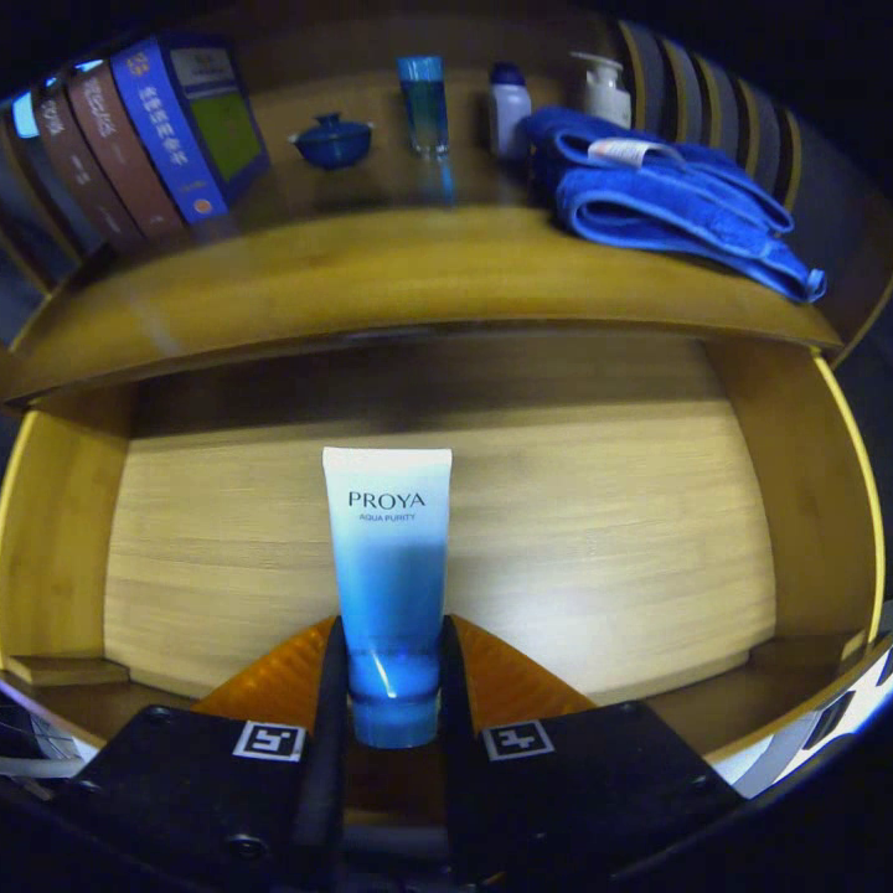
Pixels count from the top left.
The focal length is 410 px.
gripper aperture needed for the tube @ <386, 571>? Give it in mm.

~35 millimeters

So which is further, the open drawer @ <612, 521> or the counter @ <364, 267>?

The open drawer

